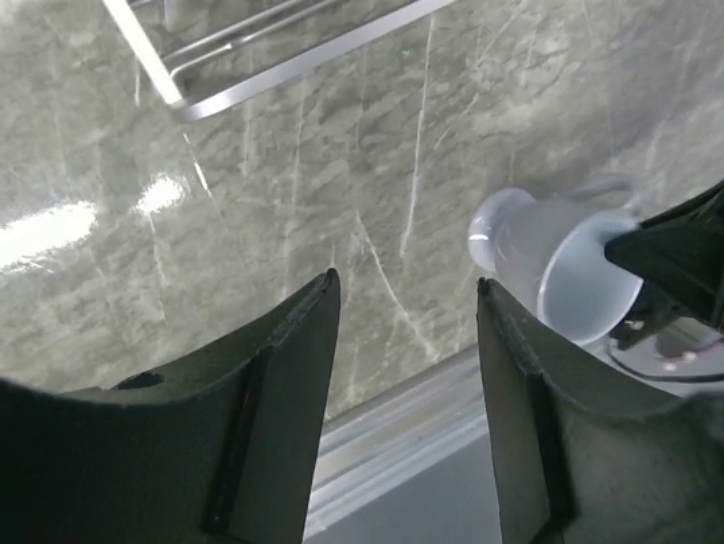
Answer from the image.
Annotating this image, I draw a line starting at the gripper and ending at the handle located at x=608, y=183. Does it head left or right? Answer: right
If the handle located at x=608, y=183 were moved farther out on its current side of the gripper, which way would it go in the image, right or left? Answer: right
